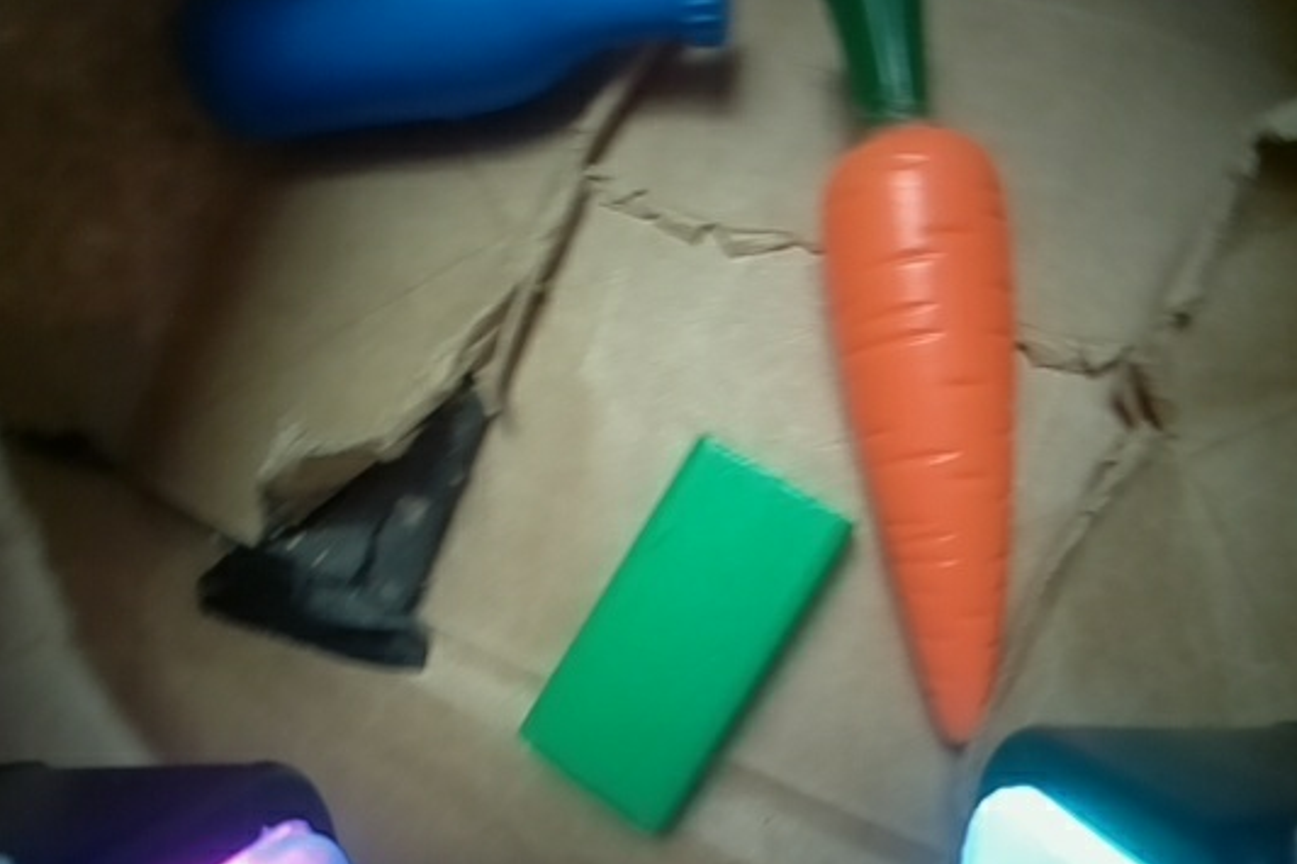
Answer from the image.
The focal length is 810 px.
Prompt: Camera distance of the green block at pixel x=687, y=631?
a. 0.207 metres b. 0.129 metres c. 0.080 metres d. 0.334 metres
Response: b

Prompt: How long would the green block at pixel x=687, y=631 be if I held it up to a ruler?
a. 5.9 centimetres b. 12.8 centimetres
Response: a

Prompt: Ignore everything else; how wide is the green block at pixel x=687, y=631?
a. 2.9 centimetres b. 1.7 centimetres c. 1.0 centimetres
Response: a

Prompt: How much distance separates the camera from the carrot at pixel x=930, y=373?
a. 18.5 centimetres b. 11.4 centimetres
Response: b

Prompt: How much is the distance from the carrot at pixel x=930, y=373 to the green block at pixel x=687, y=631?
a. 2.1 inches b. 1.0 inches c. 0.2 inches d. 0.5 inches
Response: a

